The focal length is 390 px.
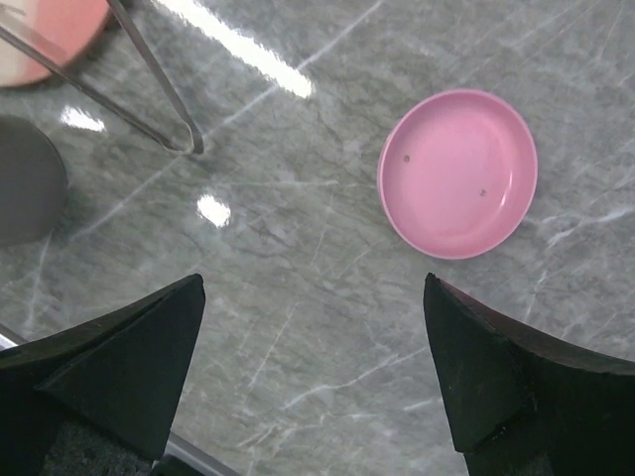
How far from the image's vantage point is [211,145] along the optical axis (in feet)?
0.980

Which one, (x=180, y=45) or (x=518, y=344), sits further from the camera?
(x=180, y=45)

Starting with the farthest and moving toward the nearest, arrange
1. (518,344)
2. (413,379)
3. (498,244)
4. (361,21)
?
(413,379) → (498,244) → (361,21) → (518,344)

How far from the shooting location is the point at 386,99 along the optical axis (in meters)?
0.284

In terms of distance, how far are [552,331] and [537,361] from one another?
0.279m

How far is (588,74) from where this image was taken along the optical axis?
0.272 meters

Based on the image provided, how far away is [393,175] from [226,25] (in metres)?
0.164

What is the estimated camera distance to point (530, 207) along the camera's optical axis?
0.290 m

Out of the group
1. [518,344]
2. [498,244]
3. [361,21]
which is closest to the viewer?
[518,344]

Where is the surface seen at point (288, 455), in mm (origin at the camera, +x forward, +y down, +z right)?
(341, 194, -32)

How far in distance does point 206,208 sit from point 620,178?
31.1cm

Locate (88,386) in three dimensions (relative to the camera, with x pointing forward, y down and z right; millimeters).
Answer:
(78, 31, -48)

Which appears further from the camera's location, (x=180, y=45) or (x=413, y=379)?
(x=413, y=379)

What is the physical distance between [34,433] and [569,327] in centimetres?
34.1

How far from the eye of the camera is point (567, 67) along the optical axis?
0.272 metres

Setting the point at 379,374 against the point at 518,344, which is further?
the point at 379,374

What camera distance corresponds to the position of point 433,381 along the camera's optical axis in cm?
32.0

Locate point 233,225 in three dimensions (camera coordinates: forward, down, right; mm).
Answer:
(309, -8, -72)

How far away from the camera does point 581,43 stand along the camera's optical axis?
26.8 centimetres

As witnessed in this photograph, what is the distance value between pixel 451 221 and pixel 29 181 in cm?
31.6

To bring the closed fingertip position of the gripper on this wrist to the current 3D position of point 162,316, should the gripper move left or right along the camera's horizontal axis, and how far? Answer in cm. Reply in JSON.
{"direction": "left", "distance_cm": 4.2}

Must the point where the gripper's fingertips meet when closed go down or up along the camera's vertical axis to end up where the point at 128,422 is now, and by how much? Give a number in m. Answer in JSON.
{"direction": "down", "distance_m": 0.027}

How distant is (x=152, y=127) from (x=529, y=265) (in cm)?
30.9

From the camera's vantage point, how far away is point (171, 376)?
0.390 ft

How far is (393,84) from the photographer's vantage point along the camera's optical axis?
0.282m

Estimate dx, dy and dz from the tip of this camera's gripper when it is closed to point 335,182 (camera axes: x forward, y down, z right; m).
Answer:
(0.148, -0.059, 0.014)

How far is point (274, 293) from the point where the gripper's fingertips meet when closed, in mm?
173
